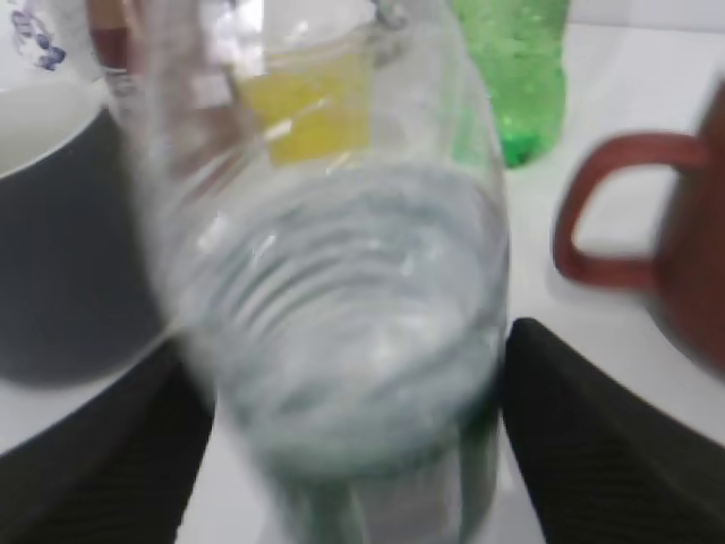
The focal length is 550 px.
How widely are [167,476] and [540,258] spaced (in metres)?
0.159

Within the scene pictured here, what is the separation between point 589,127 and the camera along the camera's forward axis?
286 mm

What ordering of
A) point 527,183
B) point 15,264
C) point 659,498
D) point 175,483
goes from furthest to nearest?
point 527,183 > point 15,264 > point 175,483 > point 659,498

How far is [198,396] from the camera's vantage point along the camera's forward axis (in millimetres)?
113

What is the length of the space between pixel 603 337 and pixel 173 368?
135 mm

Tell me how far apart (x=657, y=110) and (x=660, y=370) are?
176mm

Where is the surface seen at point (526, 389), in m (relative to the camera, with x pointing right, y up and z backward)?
(0.032, -0.027, -0.110)

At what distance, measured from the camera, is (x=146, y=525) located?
89 mm

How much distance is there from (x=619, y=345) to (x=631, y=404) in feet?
0.308

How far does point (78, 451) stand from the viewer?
73 mm

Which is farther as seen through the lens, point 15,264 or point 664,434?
point 15,264

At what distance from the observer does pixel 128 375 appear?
0.307 feet

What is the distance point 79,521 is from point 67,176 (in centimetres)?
11.0

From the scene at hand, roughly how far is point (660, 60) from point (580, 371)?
0.970ft

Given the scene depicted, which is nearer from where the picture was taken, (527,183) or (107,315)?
(107,315)

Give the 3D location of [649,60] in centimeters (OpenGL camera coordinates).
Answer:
(16.6, 11.2, -32.8)

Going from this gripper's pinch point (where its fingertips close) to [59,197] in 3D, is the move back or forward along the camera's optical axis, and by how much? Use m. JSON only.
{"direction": "forward", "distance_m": 0.030}

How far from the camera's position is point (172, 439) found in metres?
0.100

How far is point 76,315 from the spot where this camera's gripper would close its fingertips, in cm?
10.1

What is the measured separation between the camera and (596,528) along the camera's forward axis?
0.084m

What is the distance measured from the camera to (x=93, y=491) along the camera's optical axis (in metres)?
0.070

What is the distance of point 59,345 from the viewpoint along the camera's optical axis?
0.175 m

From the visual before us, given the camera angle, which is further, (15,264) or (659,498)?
(15,264)

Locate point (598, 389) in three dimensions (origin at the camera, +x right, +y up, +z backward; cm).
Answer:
(3.8, -2.3, -9.1)

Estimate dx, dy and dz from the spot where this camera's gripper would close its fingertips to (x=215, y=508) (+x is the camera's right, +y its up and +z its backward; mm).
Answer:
(-41, -48, -38)

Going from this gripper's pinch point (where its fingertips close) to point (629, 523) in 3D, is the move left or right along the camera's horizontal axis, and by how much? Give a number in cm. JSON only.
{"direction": "right", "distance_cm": 3.6}

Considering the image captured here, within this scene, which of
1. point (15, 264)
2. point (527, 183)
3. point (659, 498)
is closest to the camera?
point (659, 498)
